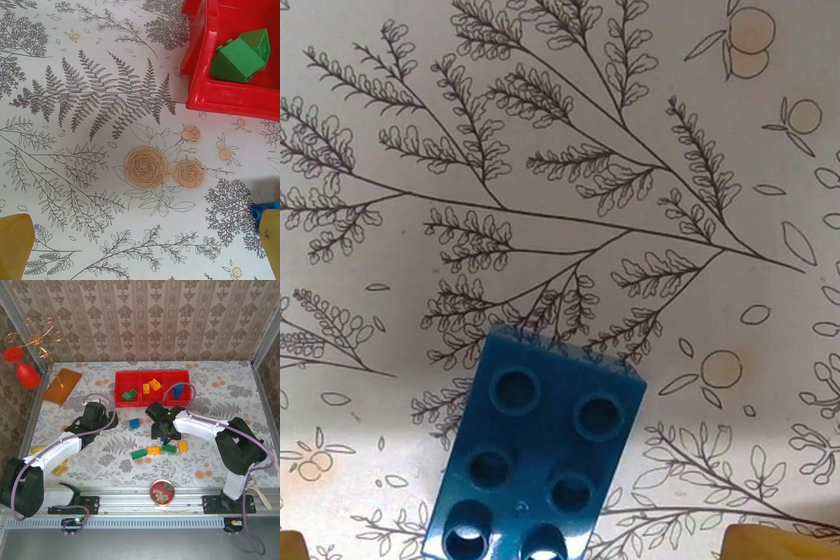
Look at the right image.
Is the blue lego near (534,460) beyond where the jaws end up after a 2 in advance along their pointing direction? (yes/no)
No

